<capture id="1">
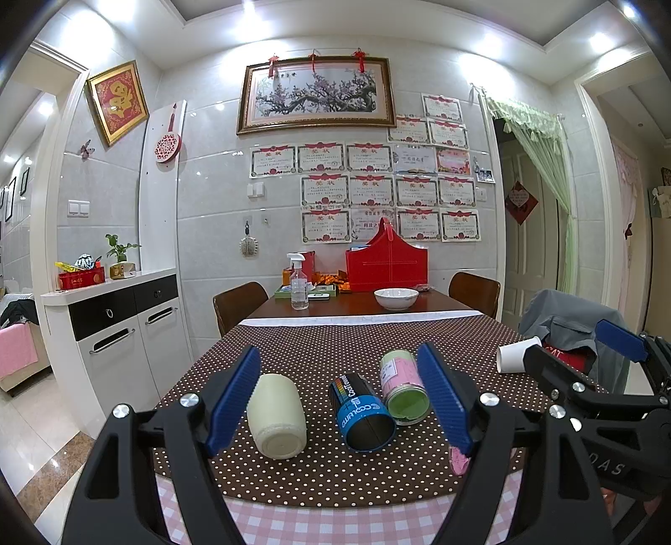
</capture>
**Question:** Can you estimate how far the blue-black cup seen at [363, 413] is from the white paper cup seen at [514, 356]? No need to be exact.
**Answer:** 32 cm

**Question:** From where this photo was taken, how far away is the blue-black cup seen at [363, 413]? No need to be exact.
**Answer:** 27 cm

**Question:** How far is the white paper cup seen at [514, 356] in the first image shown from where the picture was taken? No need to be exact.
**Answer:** 39 cm

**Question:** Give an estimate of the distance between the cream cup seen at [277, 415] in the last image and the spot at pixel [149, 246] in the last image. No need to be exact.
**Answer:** 171 cm

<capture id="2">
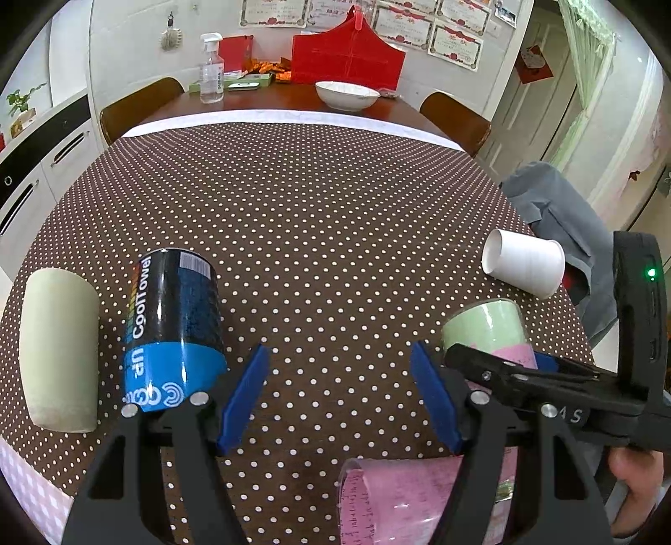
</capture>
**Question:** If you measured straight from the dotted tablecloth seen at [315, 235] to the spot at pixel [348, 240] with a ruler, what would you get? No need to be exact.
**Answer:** 3 cm

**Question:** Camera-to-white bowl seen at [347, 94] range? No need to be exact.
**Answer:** 49 cm

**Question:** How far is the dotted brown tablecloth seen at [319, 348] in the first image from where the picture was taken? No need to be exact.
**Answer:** 62 cm

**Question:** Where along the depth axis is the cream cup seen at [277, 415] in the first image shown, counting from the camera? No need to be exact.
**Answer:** 26 cm

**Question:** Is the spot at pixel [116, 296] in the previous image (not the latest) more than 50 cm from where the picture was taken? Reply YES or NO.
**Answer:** YES

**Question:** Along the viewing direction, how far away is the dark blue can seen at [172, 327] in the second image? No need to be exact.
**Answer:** 11 cm

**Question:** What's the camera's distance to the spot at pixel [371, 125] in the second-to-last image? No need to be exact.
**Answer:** 134 cm

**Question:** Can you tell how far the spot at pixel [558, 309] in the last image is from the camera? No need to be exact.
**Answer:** 26 cm

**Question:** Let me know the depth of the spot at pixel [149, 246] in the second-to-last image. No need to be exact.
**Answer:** 140 cm

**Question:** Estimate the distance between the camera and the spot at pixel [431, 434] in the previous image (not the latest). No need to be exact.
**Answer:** 29 cm

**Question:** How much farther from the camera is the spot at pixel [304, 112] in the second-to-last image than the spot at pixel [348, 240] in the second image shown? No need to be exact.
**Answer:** 106 cm

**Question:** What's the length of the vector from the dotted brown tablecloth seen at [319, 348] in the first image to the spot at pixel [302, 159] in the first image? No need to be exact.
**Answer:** 117 cm

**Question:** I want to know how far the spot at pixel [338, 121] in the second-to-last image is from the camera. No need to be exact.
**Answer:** 133 cm

